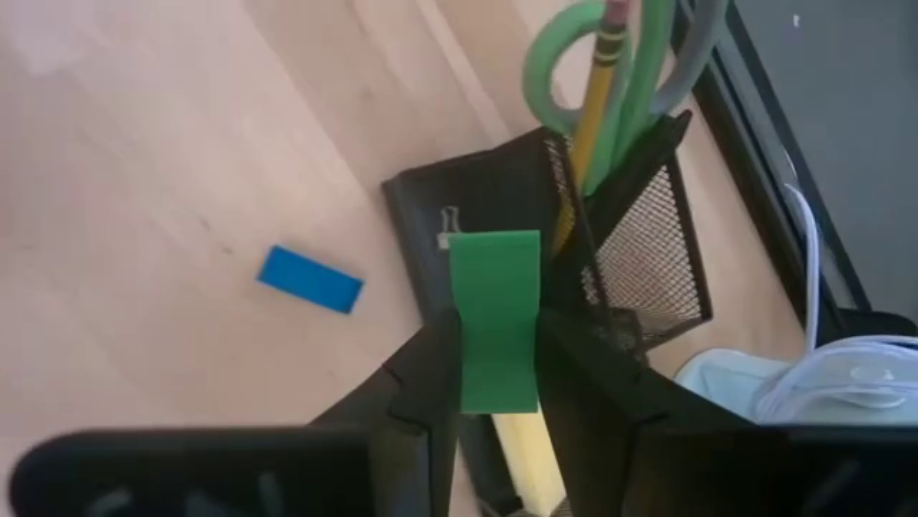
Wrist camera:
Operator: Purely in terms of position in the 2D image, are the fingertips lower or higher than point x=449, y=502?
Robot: higher
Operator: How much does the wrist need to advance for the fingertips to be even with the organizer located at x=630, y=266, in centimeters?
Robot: 9.9 centimeters
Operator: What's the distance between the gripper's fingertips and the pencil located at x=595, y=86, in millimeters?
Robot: 91 millimeters
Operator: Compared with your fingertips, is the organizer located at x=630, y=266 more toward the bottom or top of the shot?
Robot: top
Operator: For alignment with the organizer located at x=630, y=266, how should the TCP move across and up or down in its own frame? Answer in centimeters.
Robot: 6.7 centimeters to the right, 2.1 centimeters down
